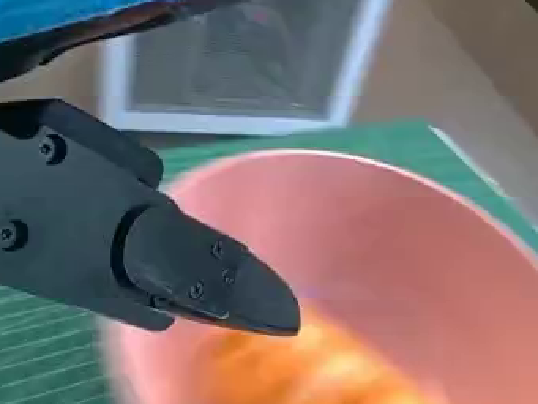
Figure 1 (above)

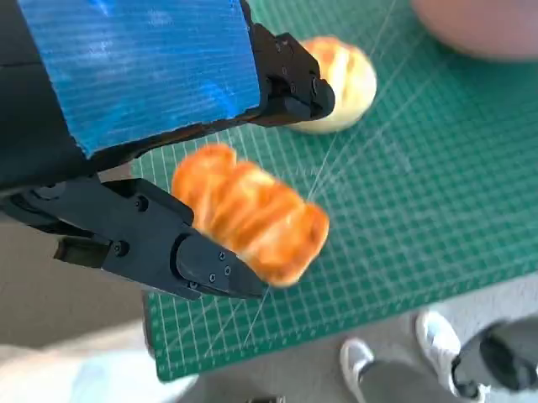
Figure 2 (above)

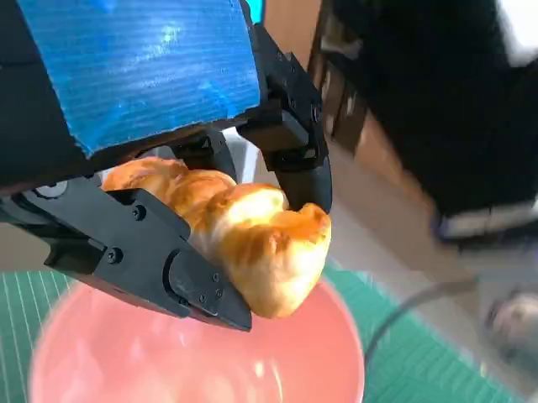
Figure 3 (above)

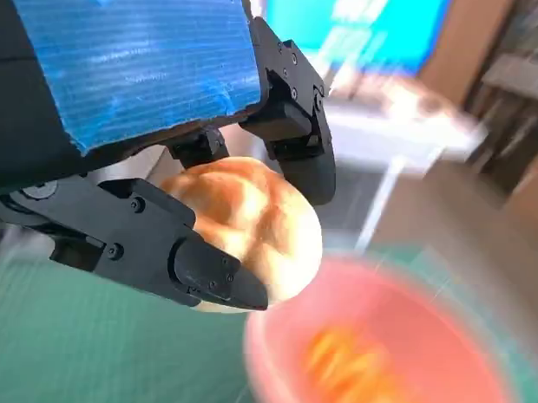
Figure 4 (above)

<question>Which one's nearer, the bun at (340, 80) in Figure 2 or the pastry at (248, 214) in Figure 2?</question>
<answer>the pastry</answer>
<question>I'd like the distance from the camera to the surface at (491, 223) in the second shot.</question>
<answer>approx. 23.2 cm</answer>
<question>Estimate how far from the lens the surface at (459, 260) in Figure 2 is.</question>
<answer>approx. 22.5 cm</answer>
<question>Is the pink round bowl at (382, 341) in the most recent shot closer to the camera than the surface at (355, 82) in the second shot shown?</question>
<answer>no</answer>
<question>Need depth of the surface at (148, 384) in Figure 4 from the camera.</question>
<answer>approx. 28.6 cm</answer>
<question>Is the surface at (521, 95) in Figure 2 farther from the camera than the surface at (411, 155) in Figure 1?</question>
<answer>no</answer>
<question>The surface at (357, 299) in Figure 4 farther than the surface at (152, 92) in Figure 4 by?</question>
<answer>approx. 25.9 cm</answer>
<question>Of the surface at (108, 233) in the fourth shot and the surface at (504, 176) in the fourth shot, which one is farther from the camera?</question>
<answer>the surface at (504, 176) in the fourth shot</answer>
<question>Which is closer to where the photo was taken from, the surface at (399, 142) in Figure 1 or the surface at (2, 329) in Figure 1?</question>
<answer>the surface at (2, 329) in Figure 1</answer>
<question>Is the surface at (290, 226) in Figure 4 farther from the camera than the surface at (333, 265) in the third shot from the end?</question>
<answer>no</answer>
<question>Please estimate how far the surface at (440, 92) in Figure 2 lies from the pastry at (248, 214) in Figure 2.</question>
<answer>approx. 21.0 cm</answer>
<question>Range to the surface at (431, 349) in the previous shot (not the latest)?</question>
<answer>approx. 36.5 cm</answer>
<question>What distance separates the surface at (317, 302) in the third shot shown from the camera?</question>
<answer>approx. 28.0 cm</answer>
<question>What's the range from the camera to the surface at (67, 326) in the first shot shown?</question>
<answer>approx. 33.1 cm</answer>
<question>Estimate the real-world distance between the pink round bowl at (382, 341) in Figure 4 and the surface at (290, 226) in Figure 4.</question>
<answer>approx. 22.2 cm</answer>
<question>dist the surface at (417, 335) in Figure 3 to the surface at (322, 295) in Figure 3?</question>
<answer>approx. 17.8 cm</answer>
